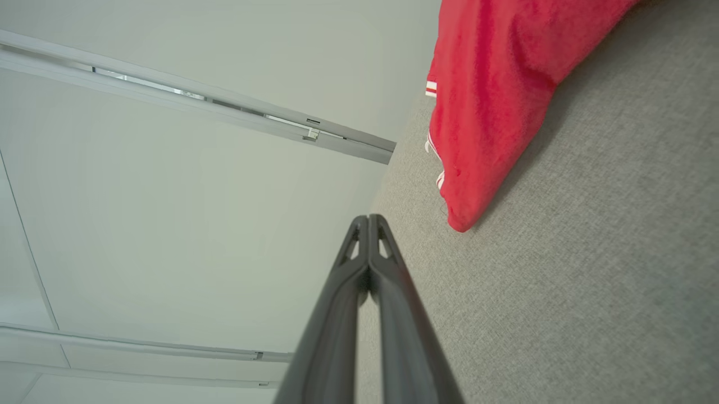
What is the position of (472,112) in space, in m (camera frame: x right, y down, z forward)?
(0.066, -0.052, 0.164)

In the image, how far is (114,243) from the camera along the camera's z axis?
0.70 m

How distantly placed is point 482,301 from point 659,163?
117 millimetres

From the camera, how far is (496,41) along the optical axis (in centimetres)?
14.1

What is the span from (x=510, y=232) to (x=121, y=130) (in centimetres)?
74.2

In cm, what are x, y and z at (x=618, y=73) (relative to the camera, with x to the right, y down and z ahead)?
(12.5, -6.2, 12.9)

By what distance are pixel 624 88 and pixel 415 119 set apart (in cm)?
22.3

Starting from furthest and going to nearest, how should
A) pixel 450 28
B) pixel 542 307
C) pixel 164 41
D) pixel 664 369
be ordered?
pixel 164 41, pixel 450 28, pixel 542 307, pixel 664 369

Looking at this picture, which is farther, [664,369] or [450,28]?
[450,28]

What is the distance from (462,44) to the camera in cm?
16.5

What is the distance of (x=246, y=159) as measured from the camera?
2.100ft

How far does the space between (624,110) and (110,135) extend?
2.633 ft

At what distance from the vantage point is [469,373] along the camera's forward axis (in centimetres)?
18.0

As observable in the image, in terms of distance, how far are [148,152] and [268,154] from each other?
0.847 feet

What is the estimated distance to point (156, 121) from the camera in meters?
0.57

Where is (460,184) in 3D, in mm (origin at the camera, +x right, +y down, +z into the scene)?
(68, -10, 186)

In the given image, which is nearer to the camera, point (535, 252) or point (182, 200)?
point (535, 252)

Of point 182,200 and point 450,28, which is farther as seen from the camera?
point 182,200

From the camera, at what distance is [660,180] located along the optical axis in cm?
10.9

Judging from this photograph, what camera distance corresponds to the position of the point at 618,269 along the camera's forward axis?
119mm

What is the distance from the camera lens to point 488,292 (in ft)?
0.59

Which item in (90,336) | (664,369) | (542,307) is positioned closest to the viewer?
(664,369)

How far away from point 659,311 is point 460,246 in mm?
113
